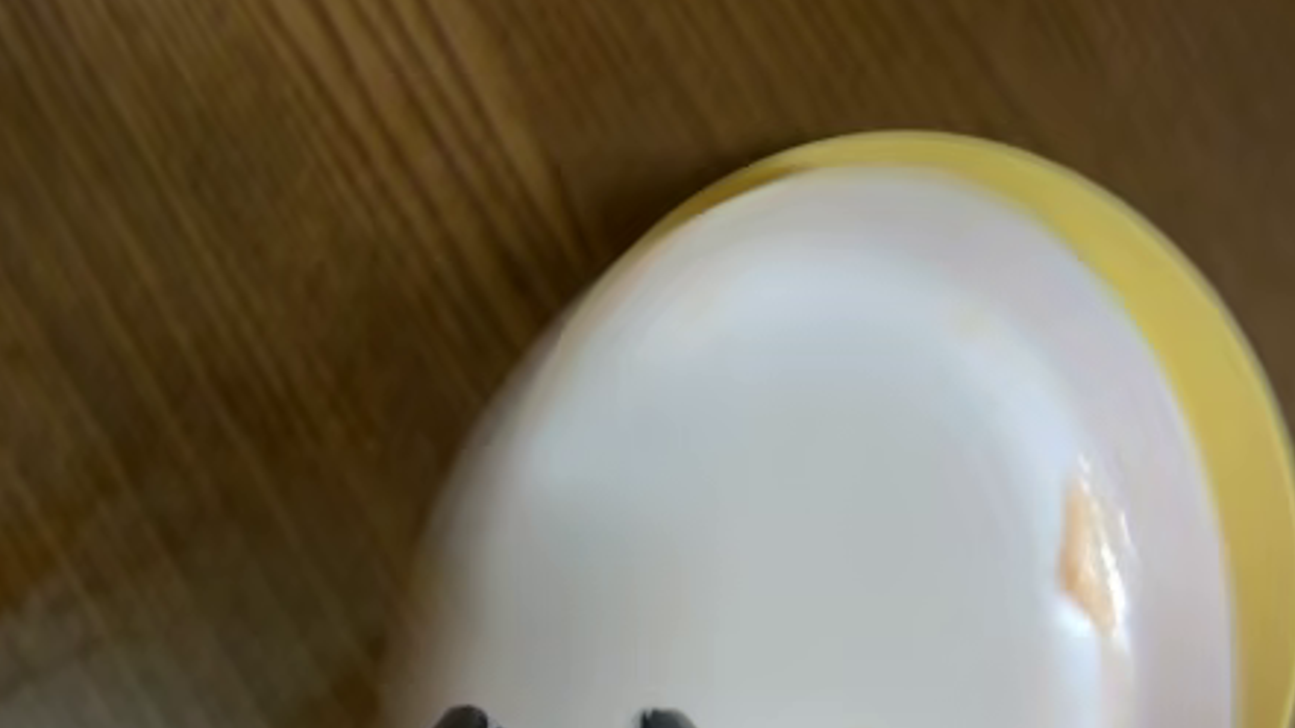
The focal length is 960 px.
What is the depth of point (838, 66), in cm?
23.5
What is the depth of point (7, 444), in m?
0.192
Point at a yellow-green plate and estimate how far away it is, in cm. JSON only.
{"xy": [1223, 388], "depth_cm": 22.0}
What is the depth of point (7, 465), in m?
0.192
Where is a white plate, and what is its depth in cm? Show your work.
Location: (826, 532)
Edges: (439, 554), (1220, 554)
Size in the image = 1220 - 439 = 781 px
True size: about 17.7 cm
Distance from the camera = focal length * true size / size in the image = 960 * 17.7 / 781 = 21.8 cm
